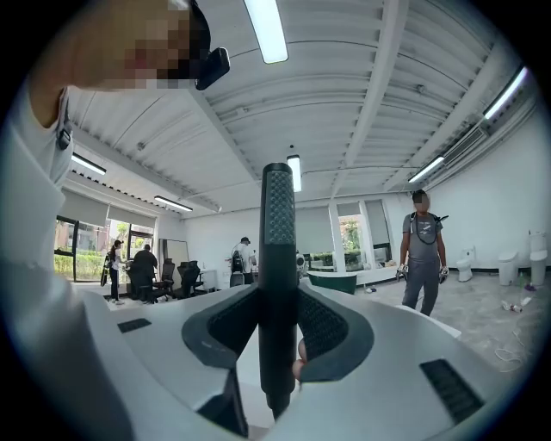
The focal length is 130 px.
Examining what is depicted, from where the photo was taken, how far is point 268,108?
1.29 metres

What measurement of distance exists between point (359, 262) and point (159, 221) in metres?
6.94

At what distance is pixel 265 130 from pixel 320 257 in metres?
3.56

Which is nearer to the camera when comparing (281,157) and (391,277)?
(281,157)

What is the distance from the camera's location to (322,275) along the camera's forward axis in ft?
9.62

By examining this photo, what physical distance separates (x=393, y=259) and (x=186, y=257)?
7.20 metres

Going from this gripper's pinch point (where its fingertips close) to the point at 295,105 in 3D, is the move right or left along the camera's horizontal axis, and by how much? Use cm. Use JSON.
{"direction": "right", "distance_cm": 22.3}

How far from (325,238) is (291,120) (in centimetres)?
326.8

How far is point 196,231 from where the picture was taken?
4469mm

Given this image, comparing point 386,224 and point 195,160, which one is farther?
point 386,224

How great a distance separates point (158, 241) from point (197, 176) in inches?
122.49

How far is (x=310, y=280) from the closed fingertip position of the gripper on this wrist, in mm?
3483

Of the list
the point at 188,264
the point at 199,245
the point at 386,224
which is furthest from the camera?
the point at 199,245

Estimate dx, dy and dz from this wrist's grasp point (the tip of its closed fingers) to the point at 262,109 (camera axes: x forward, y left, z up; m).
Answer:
(1.198, 0.185, 1.412)

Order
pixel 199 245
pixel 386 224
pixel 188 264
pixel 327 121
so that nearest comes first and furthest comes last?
pixel 327 121 < pixel 188 264 < pixel 386 224 < pixel 199 245

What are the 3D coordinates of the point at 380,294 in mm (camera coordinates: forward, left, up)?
(2412, -2504, -1789)

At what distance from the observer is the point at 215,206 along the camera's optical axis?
413.1 centimetres

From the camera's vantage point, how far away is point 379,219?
3572 mm

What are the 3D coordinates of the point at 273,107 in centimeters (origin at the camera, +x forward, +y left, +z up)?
(127.7, 5.4, 137.1)

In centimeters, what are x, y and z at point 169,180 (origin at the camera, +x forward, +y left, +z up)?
(242.0, 251.3, 92.9)

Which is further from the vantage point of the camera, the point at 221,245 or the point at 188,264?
the point at 221,245

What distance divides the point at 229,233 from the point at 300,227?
2.34m

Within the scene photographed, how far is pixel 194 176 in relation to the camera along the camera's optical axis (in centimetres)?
246.0

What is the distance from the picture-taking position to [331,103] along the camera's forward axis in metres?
1.22

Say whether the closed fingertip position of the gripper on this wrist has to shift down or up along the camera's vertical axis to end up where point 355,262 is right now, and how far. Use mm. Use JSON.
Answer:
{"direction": "down", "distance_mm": 1244}

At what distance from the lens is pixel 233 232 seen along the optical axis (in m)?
4.18

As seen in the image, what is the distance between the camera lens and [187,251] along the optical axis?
4375 millimetres
